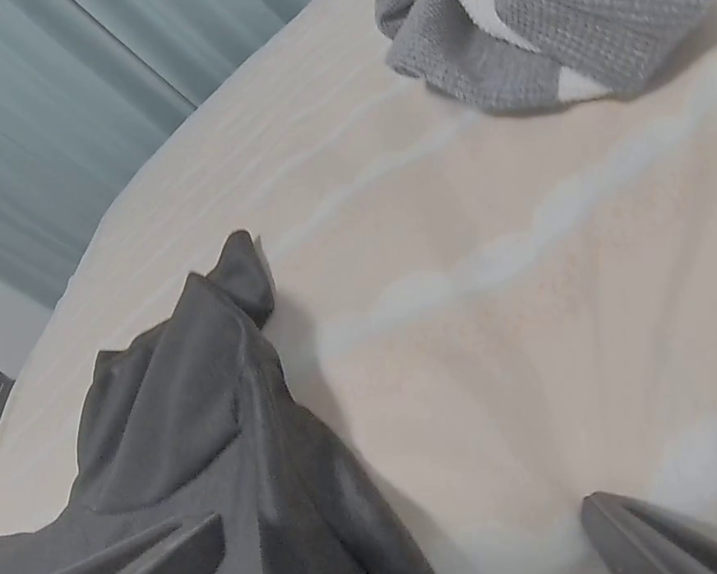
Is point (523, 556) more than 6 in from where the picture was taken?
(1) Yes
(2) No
2
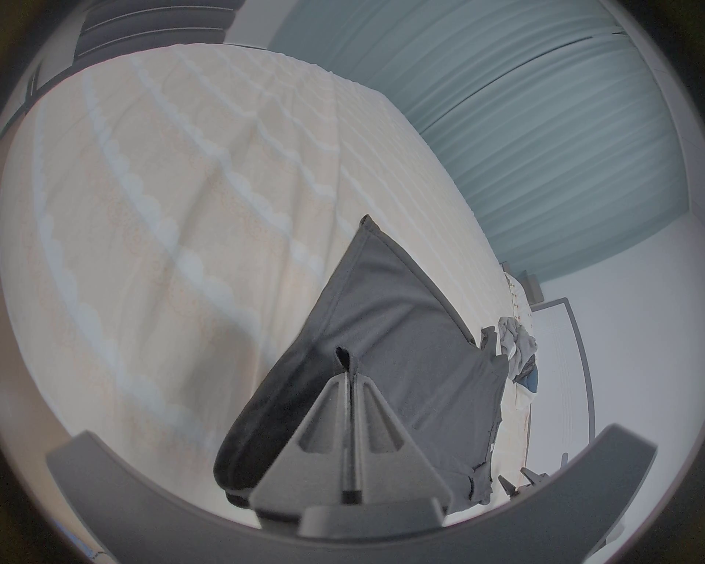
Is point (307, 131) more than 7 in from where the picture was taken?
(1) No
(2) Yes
2
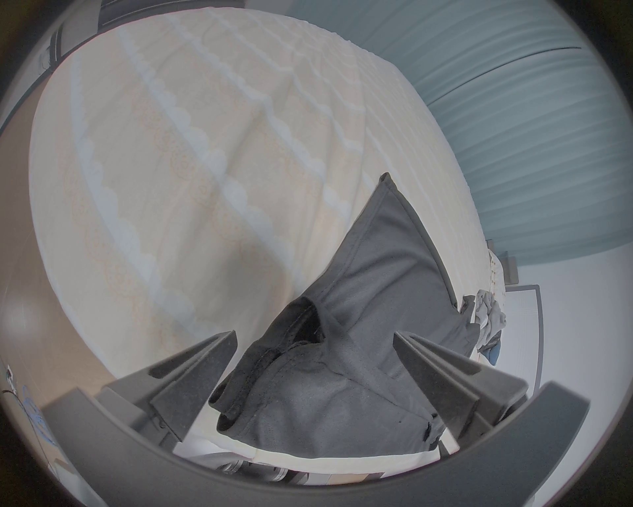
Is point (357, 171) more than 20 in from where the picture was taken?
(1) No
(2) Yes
1
